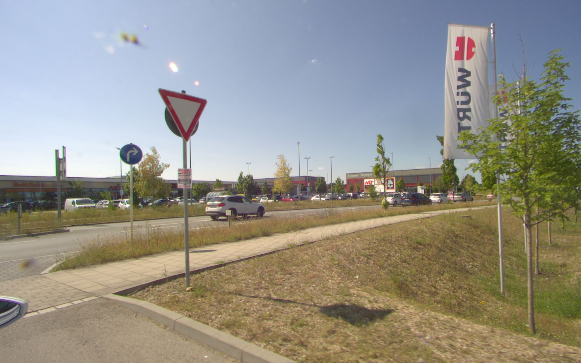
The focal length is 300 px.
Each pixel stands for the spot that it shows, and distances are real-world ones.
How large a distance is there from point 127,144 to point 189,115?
5386 mm

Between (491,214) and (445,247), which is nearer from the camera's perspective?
(445,247)

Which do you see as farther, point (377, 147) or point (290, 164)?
point (290, 164)

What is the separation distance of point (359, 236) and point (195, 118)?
6210 millimetres

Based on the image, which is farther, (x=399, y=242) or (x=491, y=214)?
(x=491, y=214)

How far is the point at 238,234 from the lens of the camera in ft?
32.7

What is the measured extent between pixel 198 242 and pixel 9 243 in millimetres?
7160

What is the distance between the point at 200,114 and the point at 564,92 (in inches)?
273

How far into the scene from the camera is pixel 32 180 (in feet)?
196

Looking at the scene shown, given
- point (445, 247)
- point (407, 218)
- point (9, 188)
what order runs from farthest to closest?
point (9, 188)
point (407, 218)
point (445, 247)

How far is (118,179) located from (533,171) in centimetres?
7862

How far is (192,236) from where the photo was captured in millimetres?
9771

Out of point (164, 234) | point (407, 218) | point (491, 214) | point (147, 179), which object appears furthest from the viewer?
point (147, 179)

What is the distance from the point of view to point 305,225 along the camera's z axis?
13.0 m

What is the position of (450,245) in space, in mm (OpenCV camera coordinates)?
(5853, 2059, 10905)

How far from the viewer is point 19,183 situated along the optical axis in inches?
2285

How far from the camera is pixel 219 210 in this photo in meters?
17.9

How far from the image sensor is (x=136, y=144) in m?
8.86

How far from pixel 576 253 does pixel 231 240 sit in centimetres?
1587

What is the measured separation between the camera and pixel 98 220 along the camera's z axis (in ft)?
64.5

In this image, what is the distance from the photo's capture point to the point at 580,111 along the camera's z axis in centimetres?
621

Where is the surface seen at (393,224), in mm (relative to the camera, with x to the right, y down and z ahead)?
(4311, 1507, 12490)

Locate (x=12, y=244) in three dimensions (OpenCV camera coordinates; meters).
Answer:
(-9.50, 1.90, 10.14)
